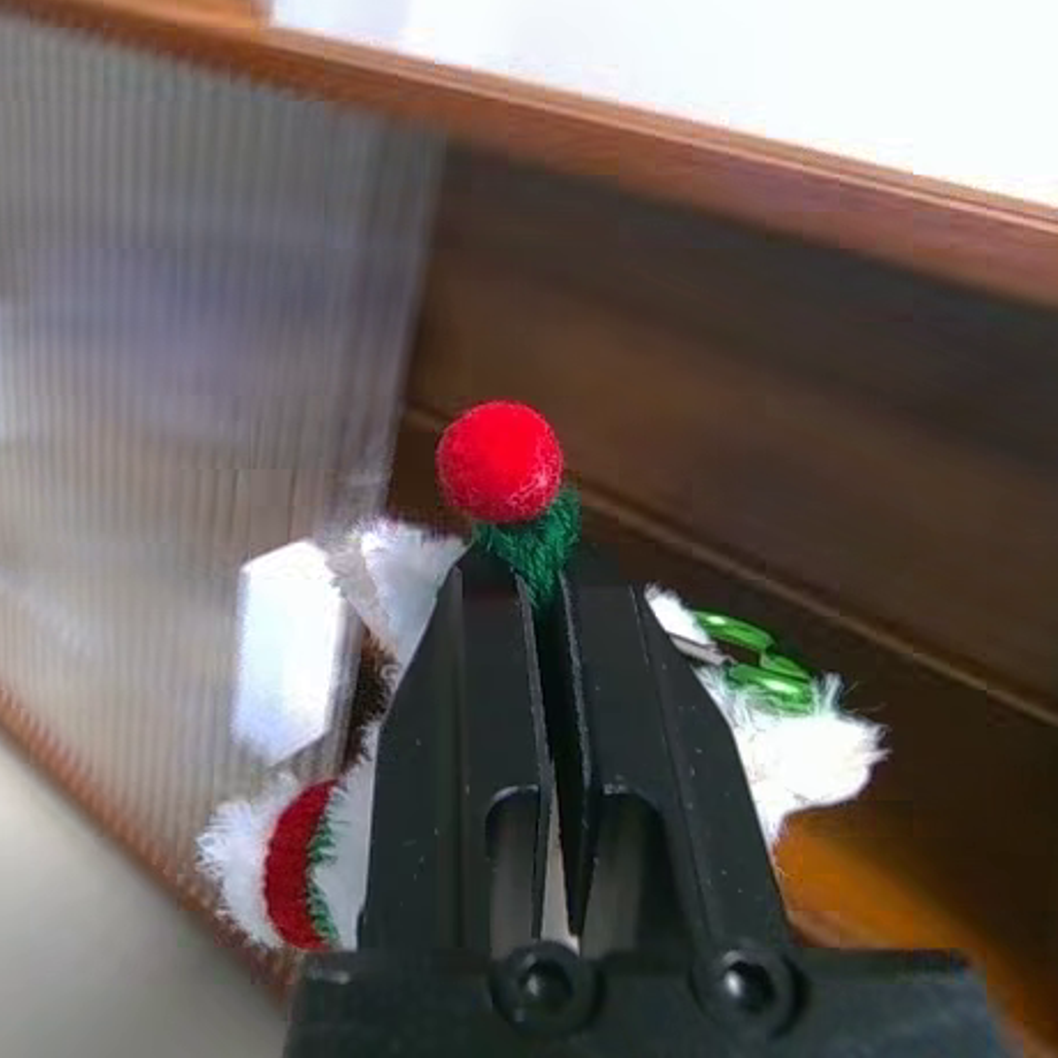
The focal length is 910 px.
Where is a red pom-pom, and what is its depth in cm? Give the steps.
Position in the image: (500, 458)
Edges: (438, 462), (562, 462)
Span in the image = 562 - 438 = 124 px
Actual span ≈ 1.3 cm
Depth = focal length · actual span / span in the image = 910 · 1.3 / 124 = 9.5 cm
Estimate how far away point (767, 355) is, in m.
0.339
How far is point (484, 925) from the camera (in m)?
0.063
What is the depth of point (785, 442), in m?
0.343
